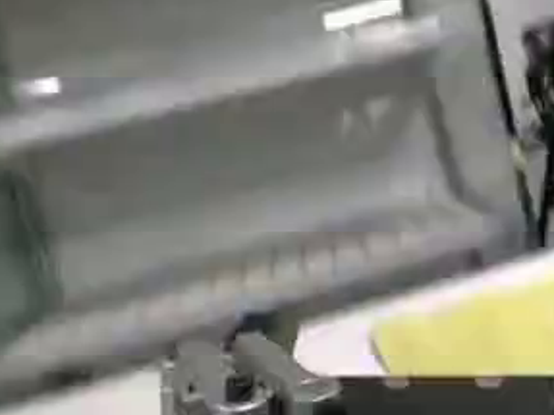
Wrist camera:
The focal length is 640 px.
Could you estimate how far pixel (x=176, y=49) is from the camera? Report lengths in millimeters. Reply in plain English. The depth of pixel (x=176, y=49) is 1442mm.
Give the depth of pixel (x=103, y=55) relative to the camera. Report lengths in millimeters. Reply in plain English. The camera is separated from pixel (x=103, y=55) by 1447mm.
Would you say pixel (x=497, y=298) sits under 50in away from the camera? Yes
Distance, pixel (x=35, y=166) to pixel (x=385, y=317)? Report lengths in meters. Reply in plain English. Between pixel (x=35, y=166) and pixel (x=385, y=317), the distance is 1.069m.
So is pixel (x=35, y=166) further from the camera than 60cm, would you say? Yes
